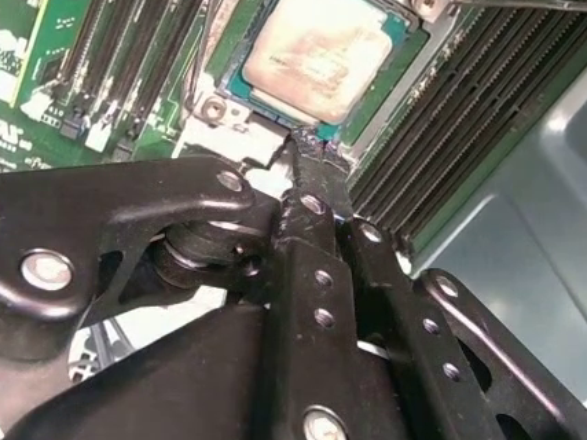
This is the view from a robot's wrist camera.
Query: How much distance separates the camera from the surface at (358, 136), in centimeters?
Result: About 21.7 cm.
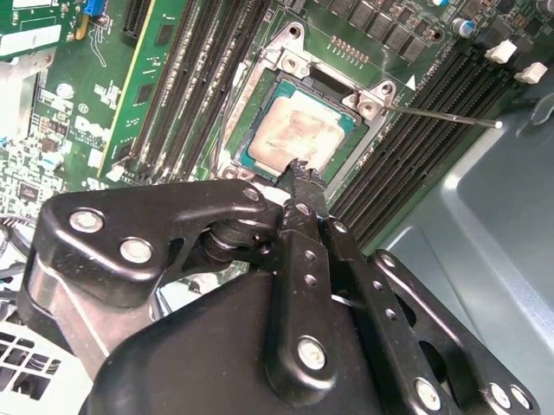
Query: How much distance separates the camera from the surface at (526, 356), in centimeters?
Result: About 12.8 cm.
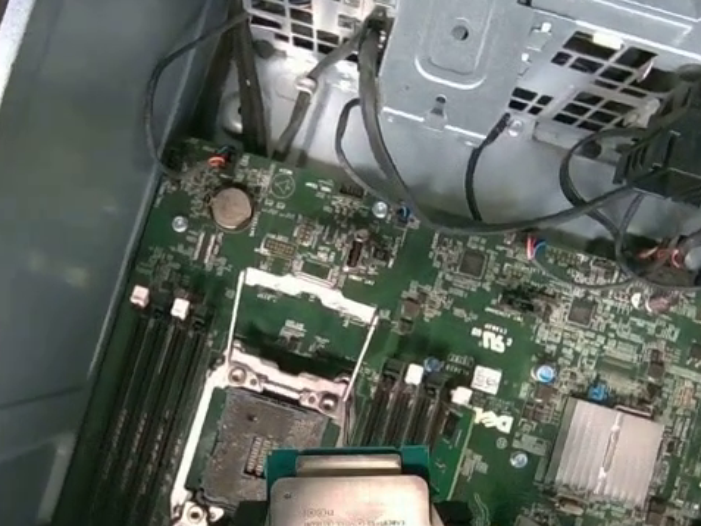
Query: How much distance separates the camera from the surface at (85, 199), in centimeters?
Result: About 22.7 cm.
